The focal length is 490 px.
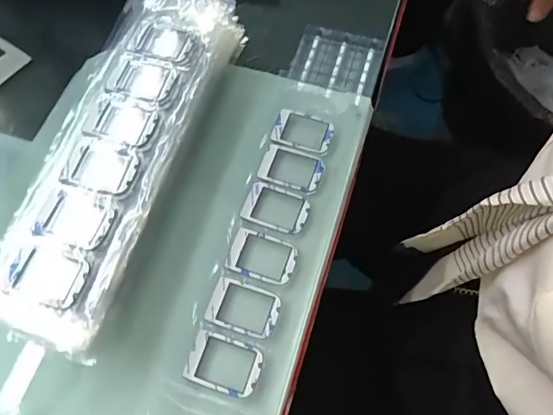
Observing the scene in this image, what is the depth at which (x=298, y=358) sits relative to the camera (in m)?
0.354

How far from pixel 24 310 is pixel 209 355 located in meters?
0.124

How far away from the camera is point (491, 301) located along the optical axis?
14.41 inches

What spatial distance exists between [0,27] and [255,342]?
0.456 m

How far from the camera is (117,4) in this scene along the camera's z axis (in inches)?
20.78

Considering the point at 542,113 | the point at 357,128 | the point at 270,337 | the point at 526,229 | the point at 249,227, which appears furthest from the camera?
the point at 542,113

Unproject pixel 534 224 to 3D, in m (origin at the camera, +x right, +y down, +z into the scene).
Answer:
(0.162, 0.011, 0.307)

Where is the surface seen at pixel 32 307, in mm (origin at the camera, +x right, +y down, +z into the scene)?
(-153, 63, 306)

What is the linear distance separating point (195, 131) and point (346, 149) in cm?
13.1

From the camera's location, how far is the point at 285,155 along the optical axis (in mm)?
417

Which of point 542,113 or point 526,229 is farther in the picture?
point 542,113

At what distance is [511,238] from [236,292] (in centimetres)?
19.6

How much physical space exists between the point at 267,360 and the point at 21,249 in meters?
0.183

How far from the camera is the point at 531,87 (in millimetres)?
1066

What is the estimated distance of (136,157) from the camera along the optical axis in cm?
35.2

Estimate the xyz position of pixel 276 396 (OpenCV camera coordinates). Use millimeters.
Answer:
(0, 131, 339)

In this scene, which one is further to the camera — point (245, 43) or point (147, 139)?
point (245, 43)

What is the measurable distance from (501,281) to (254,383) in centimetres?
18.9

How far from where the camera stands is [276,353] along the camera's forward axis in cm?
34.8

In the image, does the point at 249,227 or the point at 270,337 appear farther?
the point at 249,227

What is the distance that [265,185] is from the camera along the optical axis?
403mm

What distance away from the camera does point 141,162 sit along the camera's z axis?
352mm

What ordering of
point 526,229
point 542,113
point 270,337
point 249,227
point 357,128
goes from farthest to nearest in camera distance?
point 542,113 > point 357,128 > point 249,227 > point 270,337 > point 526,229
